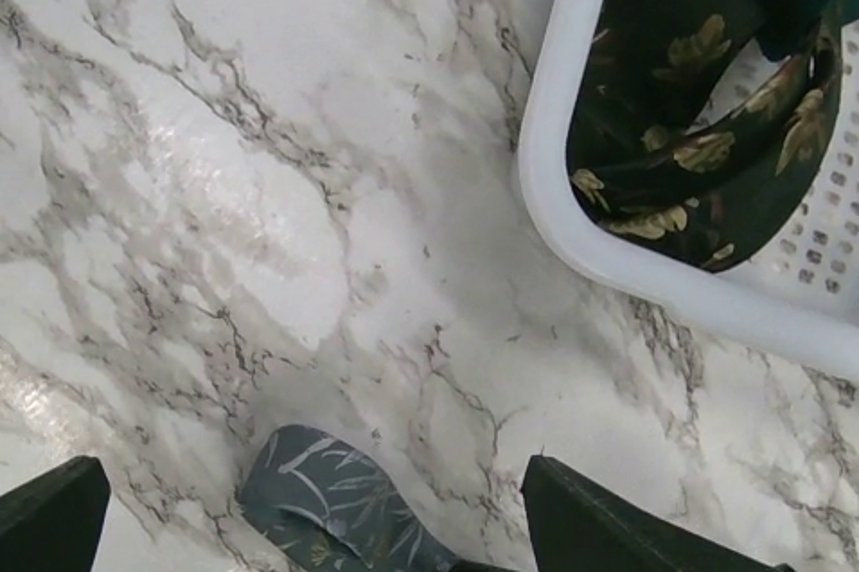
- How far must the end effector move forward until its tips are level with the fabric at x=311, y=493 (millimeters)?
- 54 millimeters
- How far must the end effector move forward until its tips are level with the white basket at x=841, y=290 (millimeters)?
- 171 millimeters
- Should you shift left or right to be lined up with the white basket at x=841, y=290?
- right
